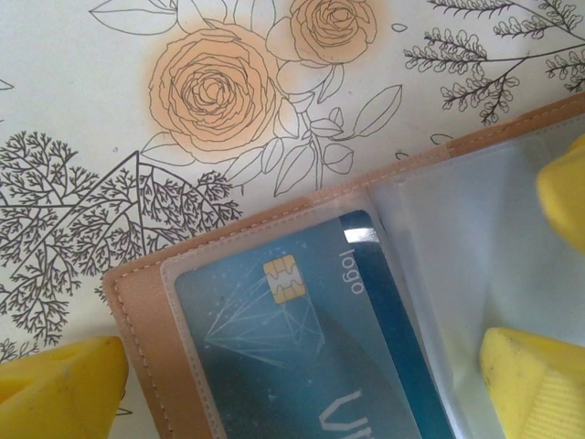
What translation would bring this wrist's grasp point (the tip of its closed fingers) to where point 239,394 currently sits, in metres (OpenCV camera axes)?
(-0.017, 0.011, -0.001)

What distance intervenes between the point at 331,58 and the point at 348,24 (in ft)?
0.041

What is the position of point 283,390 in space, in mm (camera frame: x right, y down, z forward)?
(-3, 45, 92)

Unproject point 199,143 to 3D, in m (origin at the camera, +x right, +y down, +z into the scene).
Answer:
(-0.028, -0.023, 0.104)

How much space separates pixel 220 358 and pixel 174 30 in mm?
96

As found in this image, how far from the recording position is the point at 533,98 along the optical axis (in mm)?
108

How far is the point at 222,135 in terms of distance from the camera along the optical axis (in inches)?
4.12

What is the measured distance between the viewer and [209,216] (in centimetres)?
10.3

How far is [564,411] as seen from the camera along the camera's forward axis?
0.215 feet

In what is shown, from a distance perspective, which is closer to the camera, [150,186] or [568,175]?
[568,175]

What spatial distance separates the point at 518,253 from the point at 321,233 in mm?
56

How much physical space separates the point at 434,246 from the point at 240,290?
54mm

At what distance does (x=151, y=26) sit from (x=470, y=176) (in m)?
0.104

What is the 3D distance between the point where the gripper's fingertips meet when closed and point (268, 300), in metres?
0.016

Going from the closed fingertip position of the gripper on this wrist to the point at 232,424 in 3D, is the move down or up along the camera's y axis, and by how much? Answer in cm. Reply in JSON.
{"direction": "down", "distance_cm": 1.9}

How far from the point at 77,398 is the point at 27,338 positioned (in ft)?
0.120

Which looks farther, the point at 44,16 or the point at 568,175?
the point at 44,16

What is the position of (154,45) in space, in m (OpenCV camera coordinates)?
(-0.043, -0.053, 0.106)

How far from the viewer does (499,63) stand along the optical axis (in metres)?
0.108

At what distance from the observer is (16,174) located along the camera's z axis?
0.335 feet

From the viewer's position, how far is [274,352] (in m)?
0.093

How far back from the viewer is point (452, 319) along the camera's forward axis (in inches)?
3.76

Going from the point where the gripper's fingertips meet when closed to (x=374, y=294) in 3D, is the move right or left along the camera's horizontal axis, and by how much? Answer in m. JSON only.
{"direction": "right", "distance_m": 0.019}

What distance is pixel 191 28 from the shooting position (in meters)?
0.107
